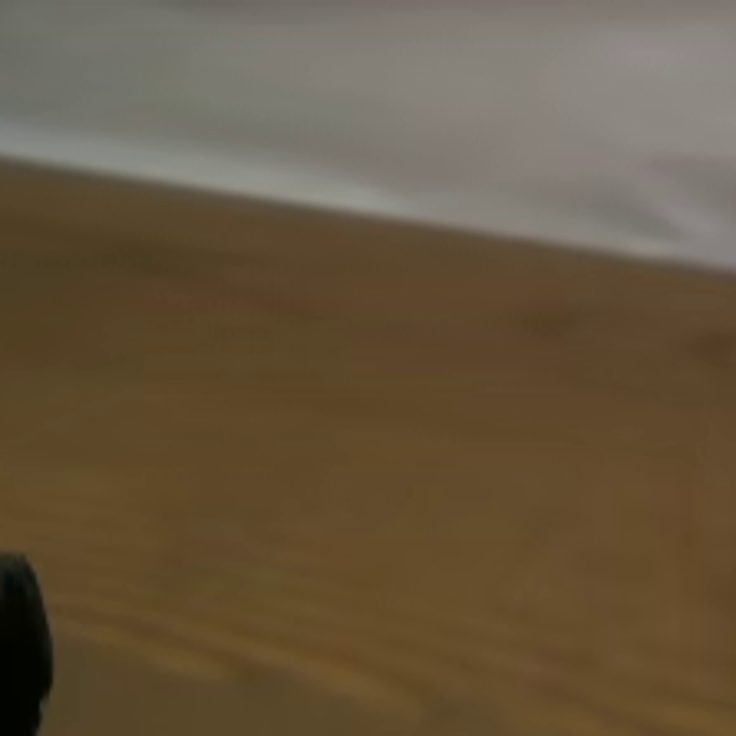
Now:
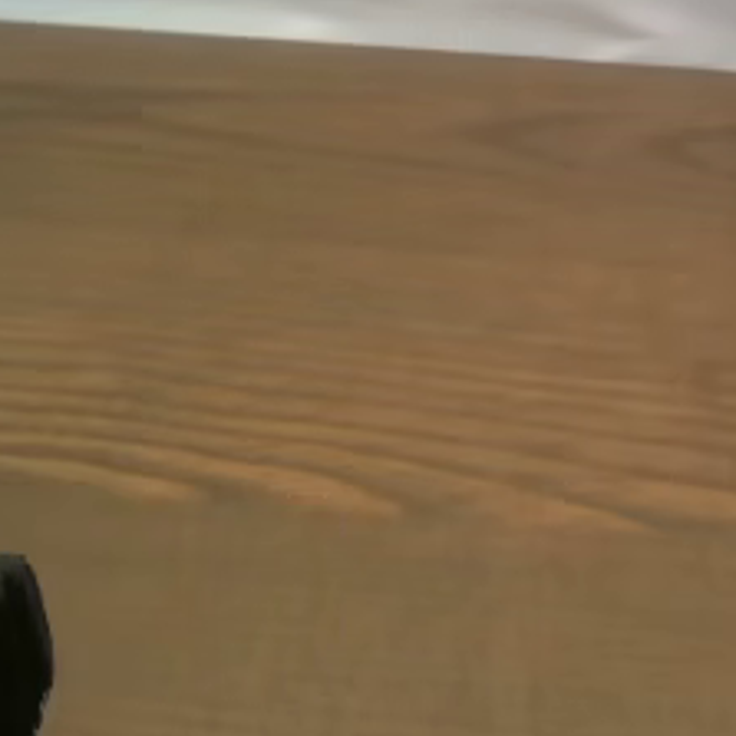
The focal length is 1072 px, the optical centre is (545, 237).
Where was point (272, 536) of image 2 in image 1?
[299, 724]
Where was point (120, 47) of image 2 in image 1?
[188, 206]
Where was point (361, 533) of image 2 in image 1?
[387, 728]
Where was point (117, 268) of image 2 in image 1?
[169, 430]
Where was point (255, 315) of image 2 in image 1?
[298, 489]
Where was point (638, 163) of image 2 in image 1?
[674, 364]
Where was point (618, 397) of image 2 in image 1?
[646, 607]
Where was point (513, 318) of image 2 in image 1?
[546, 514]
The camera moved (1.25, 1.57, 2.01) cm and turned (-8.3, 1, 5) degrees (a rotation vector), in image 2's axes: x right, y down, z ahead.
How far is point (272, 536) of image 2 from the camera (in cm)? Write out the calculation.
Same point in image 1: (299, 724)
Lens distortion: small
Corrected for the turn = (299, 724) rotated by (8.3, -1, -5) degrees = (328, 568)
Disparity in x = 328 − 272 = 56 px
Pixels from centre = 328 − 545 = -217 px
Depth = (focal length × move right − pixels from centre × move ahead) ÷ disparity = (1072 × 1.25 − (-217) × 2.01) ÷ 56 = (1340 − (-436.17)) ÷ 56 = 1776.17 ÷ 56 = 31.7 cm
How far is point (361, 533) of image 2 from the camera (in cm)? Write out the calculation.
Same point in image 1: (387, 728)
Lens distortion: small
Corrected for the turn = (387, 728) rotated by (8.3, -1, -5) degrees = (411, 564)
Disparity in x = 411 − 361 = 50 px
Pixels from centre = 411 − 545 = -134 px
Depth = (focal length × move right − pixels from centre × move ahead) ÷ disparity = (1072 × 1.25 − (-134) × 2.01) ÷ 50 = (1340 − (-269.34)) ÷ 50 = 1609.34 ÷ 50 = 32.2 cm
